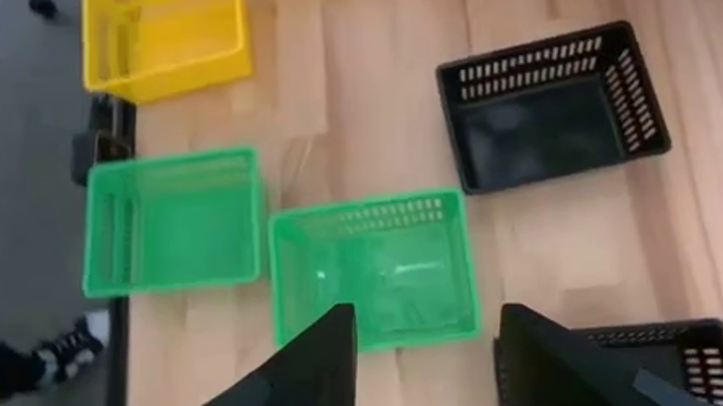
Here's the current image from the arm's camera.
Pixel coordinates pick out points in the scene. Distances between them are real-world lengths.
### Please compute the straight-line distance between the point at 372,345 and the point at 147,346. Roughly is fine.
Measured point to point, the point at 372,345 and the point at 147,346 are 22 cm apart.

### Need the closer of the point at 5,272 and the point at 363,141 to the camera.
From the camera's viewpoint, the closer of the point at 5,272 and the point at 363,141 is the point at 363,141.

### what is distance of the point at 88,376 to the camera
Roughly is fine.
The z-distance from the camera to the point at 88,376 is 132 cm.

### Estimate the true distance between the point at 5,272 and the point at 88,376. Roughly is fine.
The distance of the point at 5,272 from the point at 88,376 is about 41 cm.

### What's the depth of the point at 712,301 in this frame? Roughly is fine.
The z-distance from the camera to the point at 712,301 is 38 cm.

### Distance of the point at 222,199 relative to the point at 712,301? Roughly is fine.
The actual distance between the point at 712,301 and the point at 222,199 is close to 42 cm.

